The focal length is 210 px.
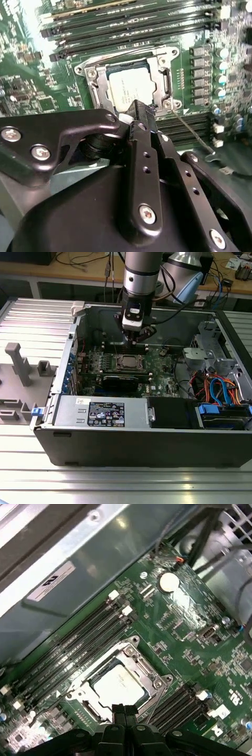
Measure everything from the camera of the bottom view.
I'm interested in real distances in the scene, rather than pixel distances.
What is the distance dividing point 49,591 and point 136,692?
0.14m

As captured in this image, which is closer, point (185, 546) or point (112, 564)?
point (112, 564)

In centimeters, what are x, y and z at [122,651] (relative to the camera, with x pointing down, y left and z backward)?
(2.2, 0.4, -21.8)

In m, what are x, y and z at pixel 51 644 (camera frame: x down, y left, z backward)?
(0.016, 0.081, -0.219)

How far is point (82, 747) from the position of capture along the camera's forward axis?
9.7 centimetres

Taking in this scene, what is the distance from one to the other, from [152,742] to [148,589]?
0.16 m

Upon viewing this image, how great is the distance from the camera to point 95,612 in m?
0.22

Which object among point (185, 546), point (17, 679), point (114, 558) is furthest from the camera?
point (185, 546)

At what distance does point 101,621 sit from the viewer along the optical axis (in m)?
0.22

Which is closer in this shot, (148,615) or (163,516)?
(163,516)

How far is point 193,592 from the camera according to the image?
229mm

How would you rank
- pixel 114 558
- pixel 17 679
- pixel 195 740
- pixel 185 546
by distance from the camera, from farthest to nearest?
pixel 185 546 > pixel 17 679 > pixel 114 558 > pixel 195 740

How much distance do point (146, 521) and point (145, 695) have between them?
16.4 cm

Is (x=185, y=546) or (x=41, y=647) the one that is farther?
(x=185, y=546)

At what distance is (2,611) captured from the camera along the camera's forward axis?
0.242 feet

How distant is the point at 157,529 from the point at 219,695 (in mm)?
182

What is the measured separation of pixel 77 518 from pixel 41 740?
228mm

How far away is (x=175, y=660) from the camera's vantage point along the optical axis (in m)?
0.23

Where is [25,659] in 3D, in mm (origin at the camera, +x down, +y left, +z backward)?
(32, 109, -218)

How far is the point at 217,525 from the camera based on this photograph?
0.793ft

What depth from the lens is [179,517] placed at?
0.682 ft

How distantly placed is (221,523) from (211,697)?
19.1cm

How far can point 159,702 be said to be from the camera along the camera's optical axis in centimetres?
22.7
